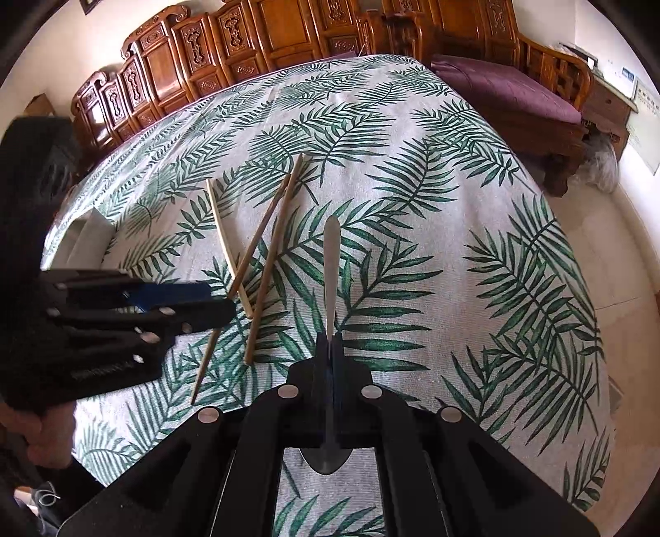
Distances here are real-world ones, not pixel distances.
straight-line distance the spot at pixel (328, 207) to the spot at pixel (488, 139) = 0.21 m.
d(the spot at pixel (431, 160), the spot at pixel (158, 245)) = 0.29 m.
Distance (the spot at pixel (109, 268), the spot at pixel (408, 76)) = 0.56 m.
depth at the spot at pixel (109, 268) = 0.24 m.
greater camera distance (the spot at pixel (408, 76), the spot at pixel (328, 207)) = The spot at pixel (408, 76).
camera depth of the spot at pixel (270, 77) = 0.45 m.
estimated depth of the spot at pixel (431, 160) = 0.21 m.
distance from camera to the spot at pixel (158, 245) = 0.23 m.
